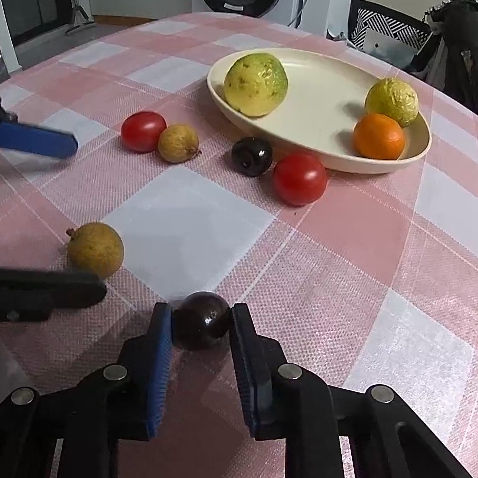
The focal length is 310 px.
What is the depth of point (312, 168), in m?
0.160
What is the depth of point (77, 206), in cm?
17.9
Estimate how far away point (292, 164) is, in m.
0.162
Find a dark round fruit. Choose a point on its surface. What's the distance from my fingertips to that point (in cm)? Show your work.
Where the fingertips would meet: at (201, 325), depth ≈ 12.9 cm
Dark round fruit: at (203, 316), depth ≈ 11.1 cm
Forward = object depth - fingertip depth = 11.1 - 12.9 = -1.8 cm
Right of the fingertips ≈ 0.1 cm
Down from the fingertips ≈ -0.8 cm
Total distance = √(forward² + right² + down²) = √((-1.8)² + 0.1² + (-0.8)²) = 2.0 cm
